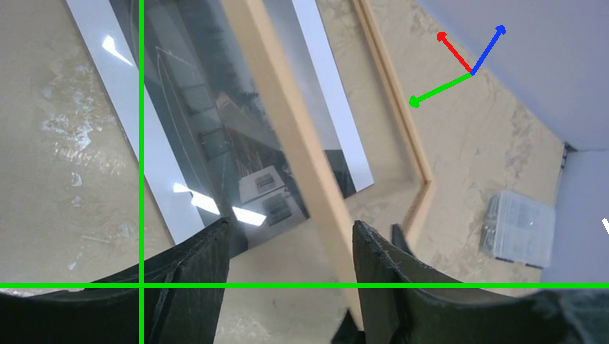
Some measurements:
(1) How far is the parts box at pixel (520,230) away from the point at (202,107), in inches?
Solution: 25.7 inches
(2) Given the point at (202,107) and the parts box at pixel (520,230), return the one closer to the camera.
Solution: the point at (202,107)
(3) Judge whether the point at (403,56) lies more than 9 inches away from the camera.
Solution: yep
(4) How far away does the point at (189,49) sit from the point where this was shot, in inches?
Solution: 14.3 inches
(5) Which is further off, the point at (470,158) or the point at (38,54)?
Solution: the point at (470,158)
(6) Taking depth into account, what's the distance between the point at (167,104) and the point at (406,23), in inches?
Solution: 16.7 inches
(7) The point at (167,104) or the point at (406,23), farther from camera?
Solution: the point at (406,23)
